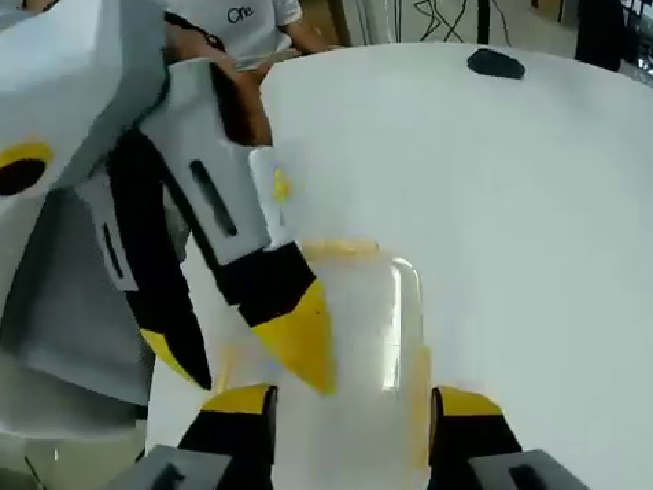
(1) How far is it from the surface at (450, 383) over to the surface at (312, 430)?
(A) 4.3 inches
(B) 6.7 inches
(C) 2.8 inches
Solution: A
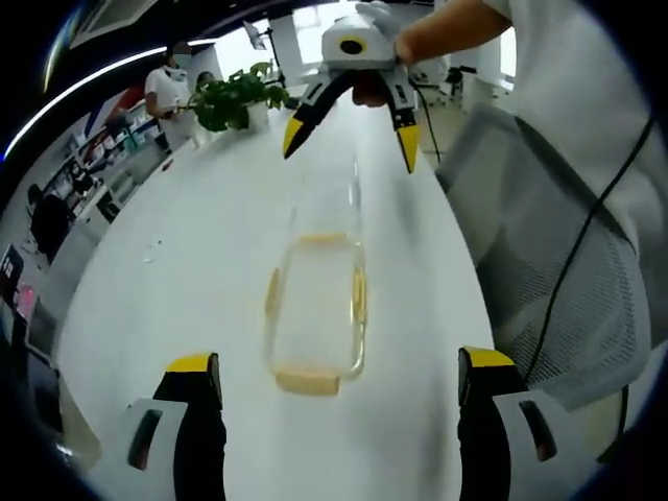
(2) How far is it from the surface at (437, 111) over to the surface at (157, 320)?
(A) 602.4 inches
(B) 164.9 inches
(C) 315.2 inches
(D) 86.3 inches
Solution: B
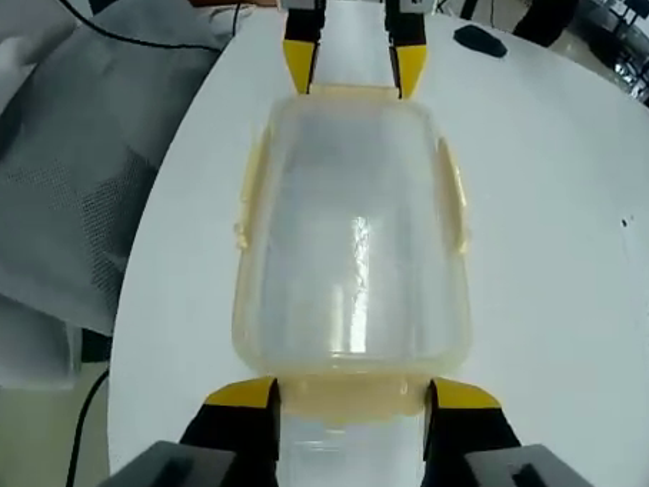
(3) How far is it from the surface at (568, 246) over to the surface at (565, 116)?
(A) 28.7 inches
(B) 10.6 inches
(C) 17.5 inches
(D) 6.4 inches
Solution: B
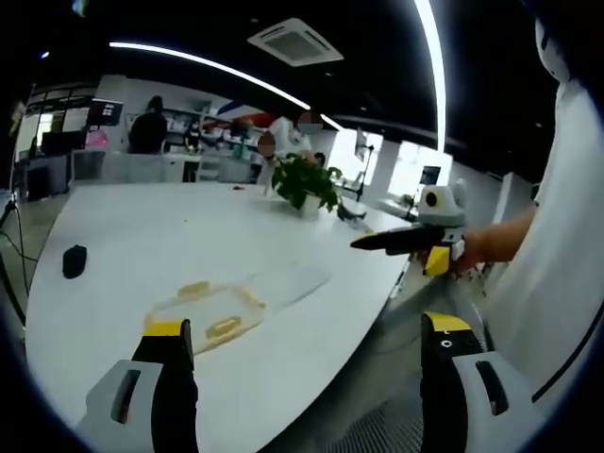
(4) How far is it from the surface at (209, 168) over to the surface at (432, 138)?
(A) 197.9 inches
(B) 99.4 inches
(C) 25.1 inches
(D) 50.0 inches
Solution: A
